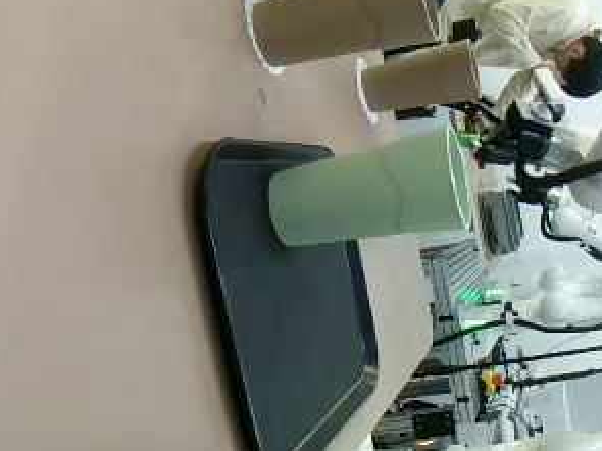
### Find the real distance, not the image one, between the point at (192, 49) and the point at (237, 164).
9.5 cm.

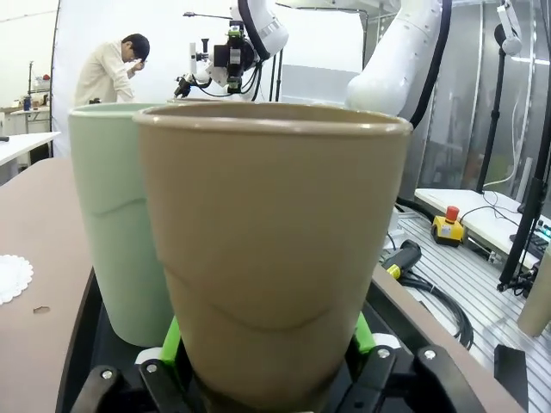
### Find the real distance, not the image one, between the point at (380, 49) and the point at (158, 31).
273.4 cm.

